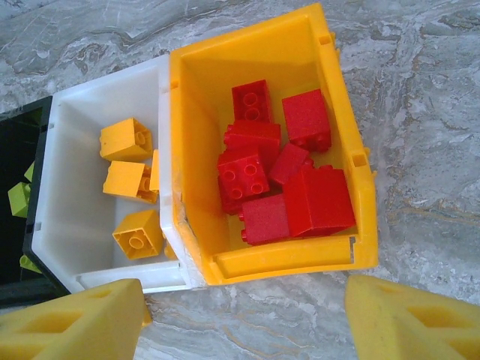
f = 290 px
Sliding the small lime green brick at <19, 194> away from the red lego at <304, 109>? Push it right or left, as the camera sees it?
left
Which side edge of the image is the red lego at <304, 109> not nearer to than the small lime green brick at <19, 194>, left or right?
left
